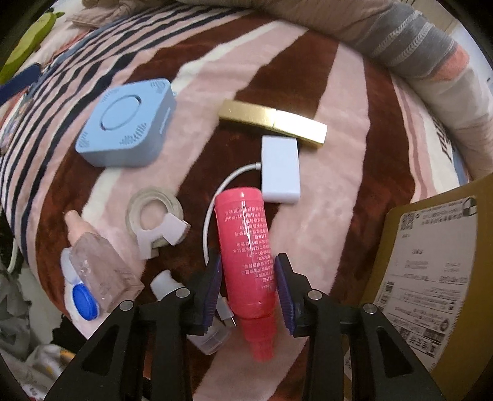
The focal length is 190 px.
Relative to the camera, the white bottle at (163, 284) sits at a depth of 10.5 centimetres.
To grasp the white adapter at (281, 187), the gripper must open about 2.7 centimetres.
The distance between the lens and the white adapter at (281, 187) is 12.6 centimetres.
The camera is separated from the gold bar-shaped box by 13.6 centimetres.
